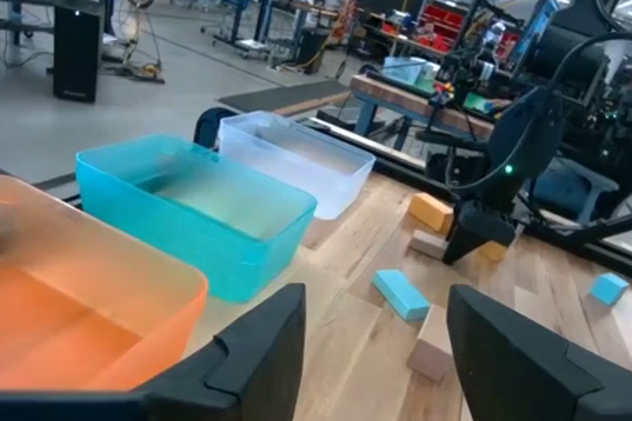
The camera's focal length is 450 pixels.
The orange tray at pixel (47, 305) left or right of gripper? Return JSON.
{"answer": "left"}
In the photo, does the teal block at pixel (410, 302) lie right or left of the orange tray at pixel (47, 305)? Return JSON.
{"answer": "right"}
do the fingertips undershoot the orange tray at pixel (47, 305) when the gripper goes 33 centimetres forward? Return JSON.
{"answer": false}
